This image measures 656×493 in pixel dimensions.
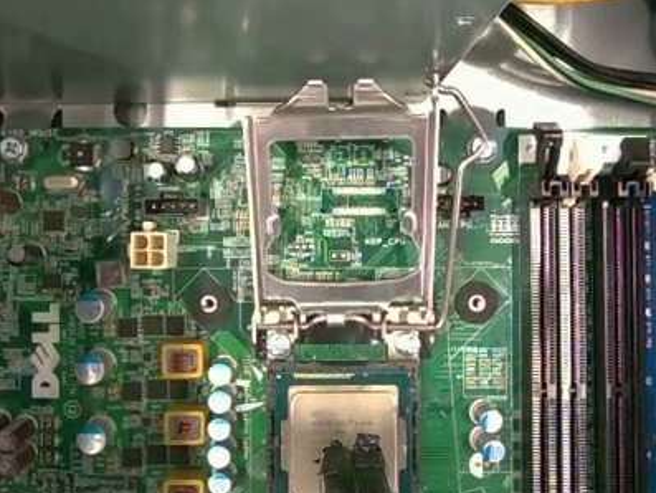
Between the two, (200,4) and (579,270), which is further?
(579,270)

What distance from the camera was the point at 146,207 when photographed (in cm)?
17.7

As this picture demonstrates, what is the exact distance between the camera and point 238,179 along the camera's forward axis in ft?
0.60

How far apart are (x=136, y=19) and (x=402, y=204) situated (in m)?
0.09

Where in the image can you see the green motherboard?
(85, 291)

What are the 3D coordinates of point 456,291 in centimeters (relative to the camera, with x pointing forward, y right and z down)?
(18.7, 3.6, 1.3)

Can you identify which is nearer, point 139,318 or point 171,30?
point 171,30

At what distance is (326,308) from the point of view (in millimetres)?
179

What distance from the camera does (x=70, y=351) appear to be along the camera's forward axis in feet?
0.60

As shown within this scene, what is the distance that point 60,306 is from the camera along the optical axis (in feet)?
0.60

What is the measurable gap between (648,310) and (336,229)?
0.09 metres

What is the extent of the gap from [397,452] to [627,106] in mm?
121

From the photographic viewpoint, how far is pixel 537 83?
0.637ft

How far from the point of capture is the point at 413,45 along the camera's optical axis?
0.13 m

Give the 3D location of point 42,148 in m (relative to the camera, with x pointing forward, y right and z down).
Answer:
(0.183, -0.081, -0.028)

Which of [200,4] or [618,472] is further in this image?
[618,472]

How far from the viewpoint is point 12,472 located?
17.4 cm

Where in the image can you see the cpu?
[351, 414]
